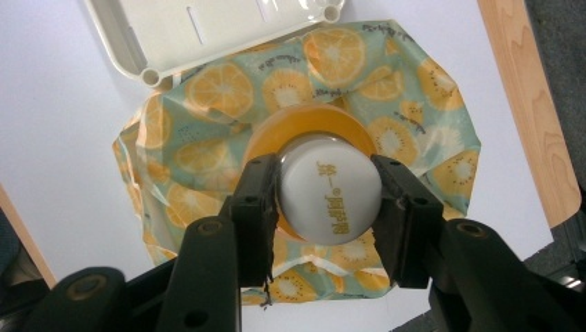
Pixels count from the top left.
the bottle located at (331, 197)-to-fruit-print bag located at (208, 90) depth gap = 120mm
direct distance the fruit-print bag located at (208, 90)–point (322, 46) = 99mm
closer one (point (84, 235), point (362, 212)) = point (362, 212)
